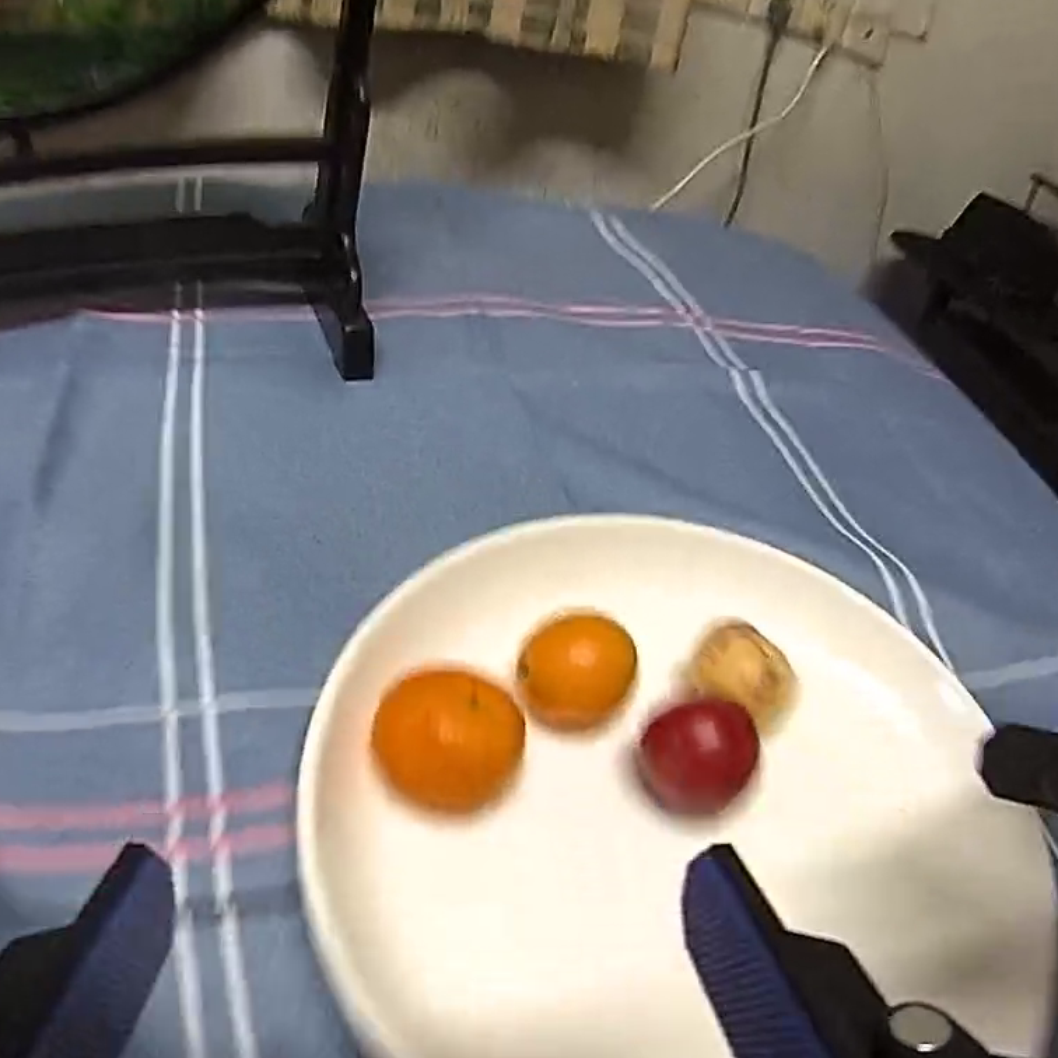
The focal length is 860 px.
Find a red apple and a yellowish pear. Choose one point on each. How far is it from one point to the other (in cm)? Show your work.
Red apple: pixel (696, 753), depth ~ 24.8 cm
Yellowish pear: pixel (742, 666), depth ~ 27.3 cm
Gap in the image plane ~ 3.5 cm
Depth gap = 27.3 - 24.8 = 2.5 cm
Total distance = sqrt(gap in the image plane**2 + depth gap**2) = sqrt(3.5**2 + 2.5**2) = 4.3 cm
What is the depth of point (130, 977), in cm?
9.6
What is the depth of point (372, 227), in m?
0.55
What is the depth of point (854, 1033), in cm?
7.2
